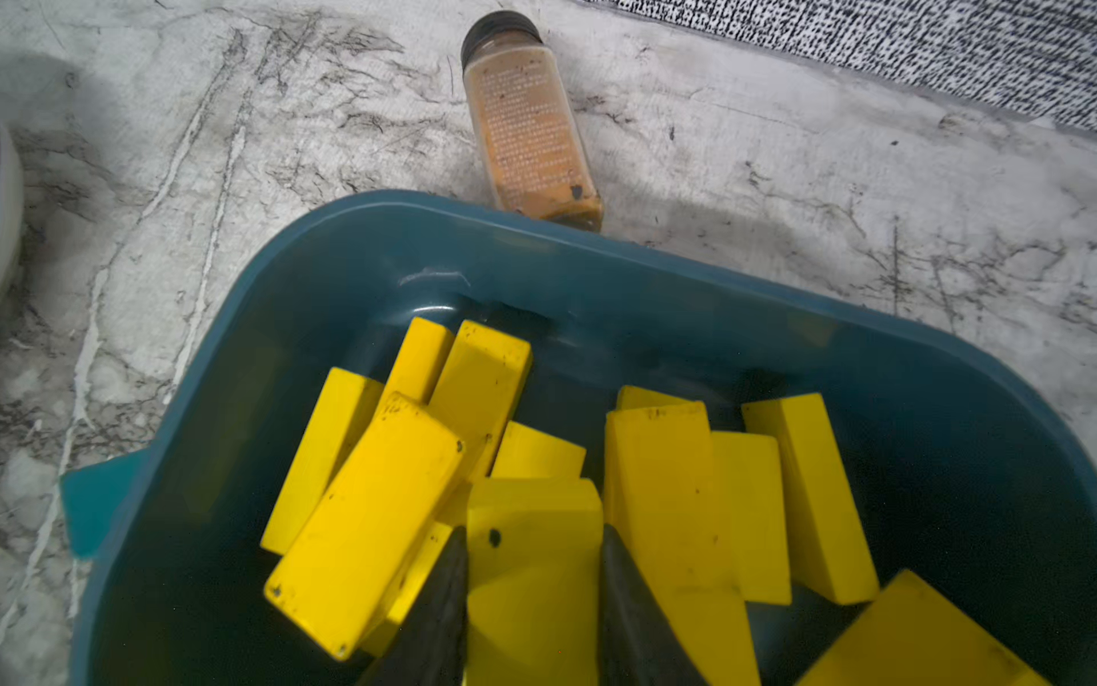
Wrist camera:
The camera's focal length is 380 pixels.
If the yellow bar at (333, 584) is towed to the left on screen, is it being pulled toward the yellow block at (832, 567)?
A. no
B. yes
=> A. no
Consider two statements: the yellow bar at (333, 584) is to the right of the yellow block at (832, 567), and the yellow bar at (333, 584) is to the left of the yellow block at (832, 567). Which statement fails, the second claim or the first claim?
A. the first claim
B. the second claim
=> A. the first claim
